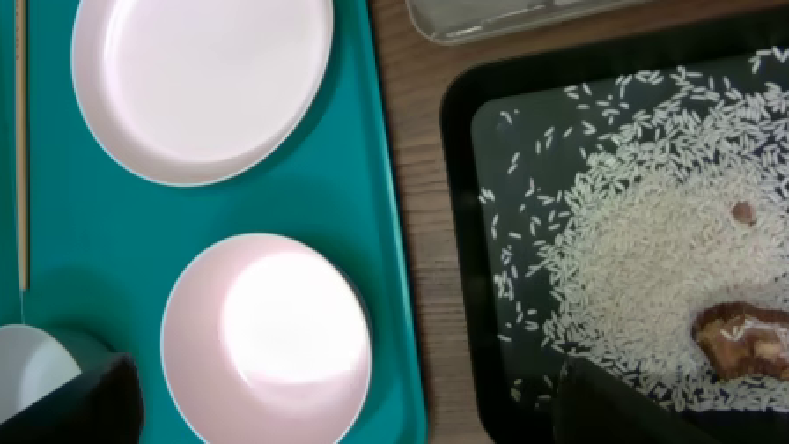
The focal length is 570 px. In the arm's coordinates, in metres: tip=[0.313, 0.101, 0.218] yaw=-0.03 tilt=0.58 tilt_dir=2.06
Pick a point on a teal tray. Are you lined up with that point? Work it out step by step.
Teal tray: at (122, 229)
Spot straight below the gripper: (473, 270)
Offset right in the image ≈ -0.233 m
Offset up in the image ≈ 0.017 m
Image right, in the arm's axes = (cos(yaw), sin(yaw)) = (cos(-0.03), sin(-0.03)) = (1.000, -0.030)
Image up, in the arm's axes = (-sin(yaw), cos(yaw)) = (0.030, 1.000)
Move = offset right × image right + offset up × image up = -0.233 × (1.000, -0.030) + 0.017 × (0.030, 1.000) = (-0.232, 0.024) m
Goal = tip + move = (0.313, 0.101) + (-0.232, 0.024) = (0.081, 0.125) m
Length of the move = √((-0.232)² + 0.024²) = 0.233 m
Lined up (within 0.02 m)? 0.233 ≥ 0.02, so no
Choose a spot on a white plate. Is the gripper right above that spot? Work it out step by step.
White plate: at (203, 29)
Spot straight below the gripper: (473, 270)
Offset right in the image ≈ -0.170 m
Offset up in the image ≈ 0.147 m
Image right, in the arm's axes = (cos(yaw), sin(yaw)) = (cos(-0.03), sin(-0.03)) = (1.000, -0.030)
Image up, in the arm's axes = (-sin(yaw), cos(yaw)) = (0.030, 1.000)
Move = offset right × image right + offset up × image up = -0.170 × (1.000, -0.030) + 0.147 × (0.030, 1.000) = (-0.166, 0.152) m
Goal = tip + move = (0.313, 0.101) + (-0.166, 0.152) = (0.147, 0.253) m
Length of the move = √((-0.166)² + 0.152²) = 0.225 m
Lined up (within 0.02 m)? 0.225 ≥ 0.02, so no
